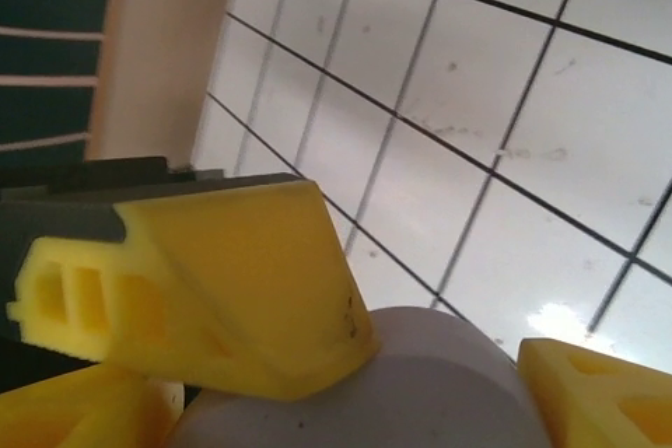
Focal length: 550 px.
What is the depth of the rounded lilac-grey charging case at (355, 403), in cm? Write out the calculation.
Actual size ≈ 4.6 cm
Edges: (195, 403), (532, 403)
Apparent size = 532 − 195 = 337 px
Depth = focal length × actual size ÷ apparent size = 550 × 4.6 ÷ 337 = 7.5 cm
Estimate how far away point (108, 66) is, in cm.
66.6
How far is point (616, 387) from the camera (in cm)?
7.2
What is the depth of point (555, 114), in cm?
32.8
